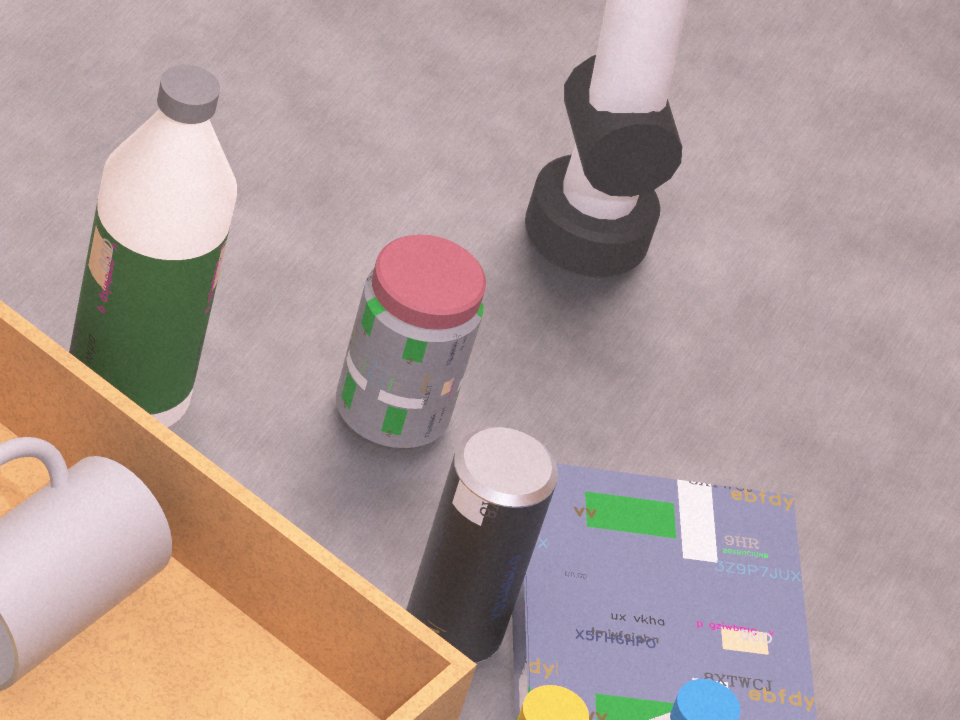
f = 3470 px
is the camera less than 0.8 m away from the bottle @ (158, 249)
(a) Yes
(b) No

b

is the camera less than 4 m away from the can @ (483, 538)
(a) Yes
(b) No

a

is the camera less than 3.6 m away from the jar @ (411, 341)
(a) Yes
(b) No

a

